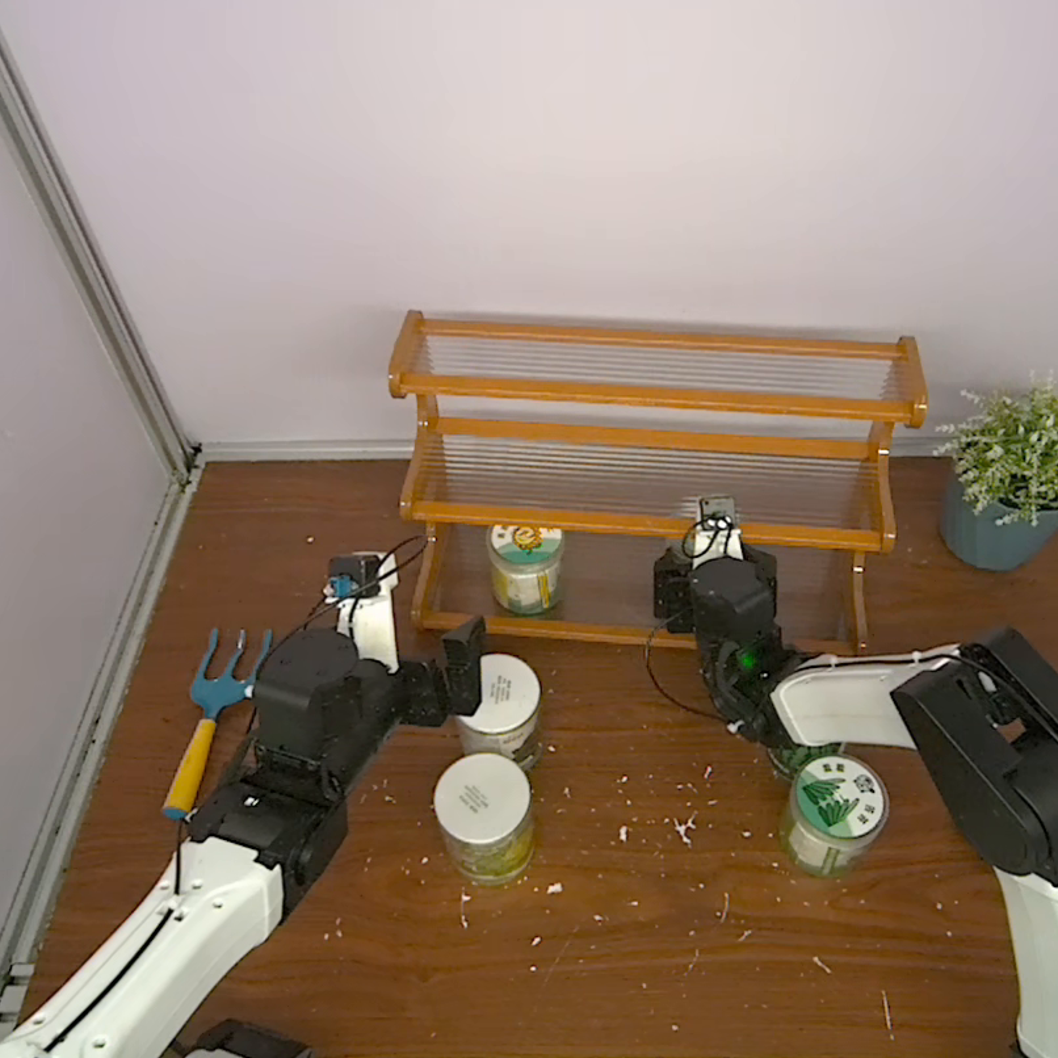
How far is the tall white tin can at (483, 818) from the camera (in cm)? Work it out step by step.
Edges: (483, 751), (483, 885)
Actual span ≈ 12.0 cm
Apparent span = 885 - 751 = 134 px
Focal length ≈ 950 px
Distance = focal length · actual span / apparent span = 950 · 12.0 / 134 = 85.1 cm
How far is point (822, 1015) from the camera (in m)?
0.812
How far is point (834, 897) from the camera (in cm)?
86.9
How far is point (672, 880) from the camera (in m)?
0.882
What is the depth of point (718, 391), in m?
0.894
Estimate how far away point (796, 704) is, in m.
0.736
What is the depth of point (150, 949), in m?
0.503
